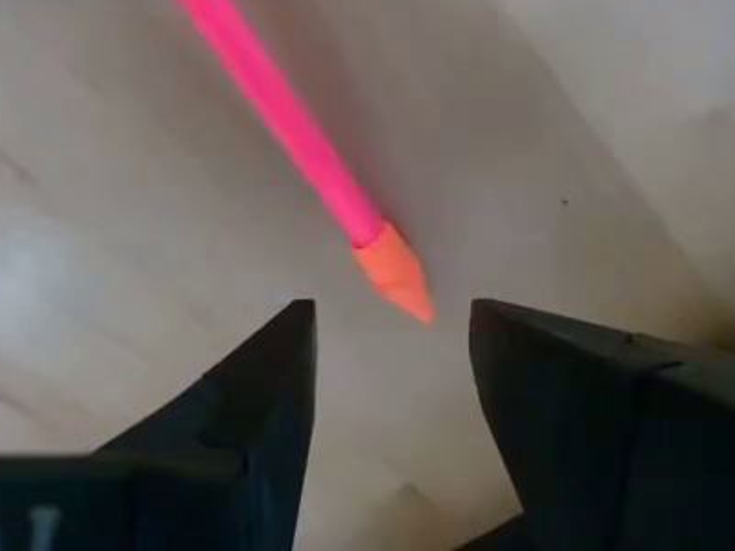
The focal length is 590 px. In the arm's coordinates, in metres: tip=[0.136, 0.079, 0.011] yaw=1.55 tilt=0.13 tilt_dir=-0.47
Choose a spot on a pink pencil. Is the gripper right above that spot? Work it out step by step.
Pink pencil: pixel (385, 258)
Where the gripper would land: (408, 265)
Gap right in the image ~ -0.005 m
Gap up in the image ~ 0.002 m
Image right, in the arm's axes = (cos(yaw), sin(yaw)) = (cos(1.55), sin(1.55)) = (0.021, 1.000)
Image up, in the arm's axes = (-sin(yaw), cos(yaw)) = (-1.000, 0.021)
Move = gap right * image right + gap up * image up = -0.005 * (0.021, 1.000) + 0.002 * (-1.000, 0.021) = (-0.002, -0.005) m
Goal = tip + move = (0.136, 0.079) + (-0.002, -0.005) = (0.134, 0.074) m
Distance to move = sqrt((-0.002)**2 + (-0.005)**2) = 0.005 m
Lined up (within 0.02 m)? 0.005 < 0.02, so yes
